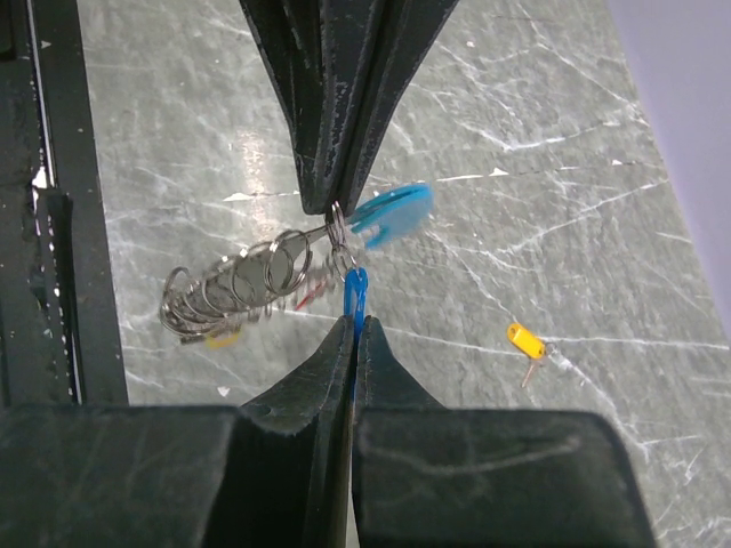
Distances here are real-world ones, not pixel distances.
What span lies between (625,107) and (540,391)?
1.429 feet

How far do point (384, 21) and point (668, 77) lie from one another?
0.701 metres

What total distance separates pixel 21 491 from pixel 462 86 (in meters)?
0.590

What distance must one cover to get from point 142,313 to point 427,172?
1.053 ft

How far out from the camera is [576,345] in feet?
1.692

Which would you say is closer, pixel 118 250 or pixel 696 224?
pixel 118 250

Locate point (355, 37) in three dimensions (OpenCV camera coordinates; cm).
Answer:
(-0.4, -5.4, 10.3)

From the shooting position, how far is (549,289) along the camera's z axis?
1.712 feet

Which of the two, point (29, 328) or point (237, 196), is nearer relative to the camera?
point (29, 328)

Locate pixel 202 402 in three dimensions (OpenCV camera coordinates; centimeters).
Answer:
(-14.4, 11.0, 37.7)

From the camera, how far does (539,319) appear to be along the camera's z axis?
507 millimetres

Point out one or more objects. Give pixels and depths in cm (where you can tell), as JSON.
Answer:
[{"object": "orange key", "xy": [525, 339], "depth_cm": 49.0}, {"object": "light-blue strip", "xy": [394, 212]}, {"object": "keyring", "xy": [227, 291]}, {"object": "blue key", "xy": [355, 295], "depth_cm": 14.2}]

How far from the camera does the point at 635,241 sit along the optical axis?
1.917 ft

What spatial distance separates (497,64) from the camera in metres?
0.579

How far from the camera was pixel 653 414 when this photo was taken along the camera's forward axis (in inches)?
20.80

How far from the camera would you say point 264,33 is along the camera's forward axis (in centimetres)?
13.2

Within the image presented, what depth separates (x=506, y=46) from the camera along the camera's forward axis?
0.592 metres
